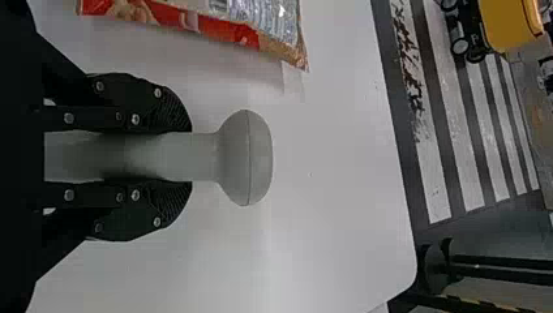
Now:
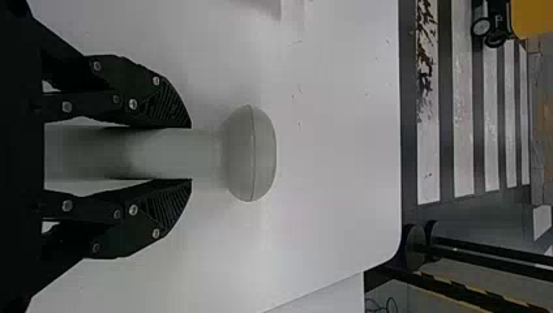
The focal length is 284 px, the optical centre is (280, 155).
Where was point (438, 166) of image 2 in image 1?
[444, 182]
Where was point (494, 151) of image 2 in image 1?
[497, 161]
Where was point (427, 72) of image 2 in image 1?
[417, 94]
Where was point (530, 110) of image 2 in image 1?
[523, 116]
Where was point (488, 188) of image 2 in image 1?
[498, 198]
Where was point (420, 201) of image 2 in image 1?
[432, 220]
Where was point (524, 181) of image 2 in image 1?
[534, 187]
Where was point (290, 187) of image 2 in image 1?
[310, 231]
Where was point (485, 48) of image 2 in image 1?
[468, 65]
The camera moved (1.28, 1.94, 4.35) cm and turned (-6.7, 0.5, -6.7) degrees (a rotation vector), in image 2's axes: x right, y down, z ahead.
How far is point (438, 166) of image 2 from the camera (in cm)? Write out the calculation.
Same point in image 1: (444, 182)
Lens distortion: small
Without the rotation = (444, 182) rotated by (6.7, -0.5, 6.7) degrees = (437, 167)
Parallax in x = 437 - 438 = -1 px, too small to triangulate
Estimated depth: about 235.4 cm
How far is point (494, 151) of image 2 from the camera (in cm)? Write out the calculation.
Same point in image 1: (497, 161)
Lens distortion: small
Without the rotation = (497, 161) rotated by (6.7, -0.5, 6.7) degrees = (493, 153)
Parallax in y = 153 - 151 = 2 px, too small to triangulate
Estimated depth: about 342.5 cm
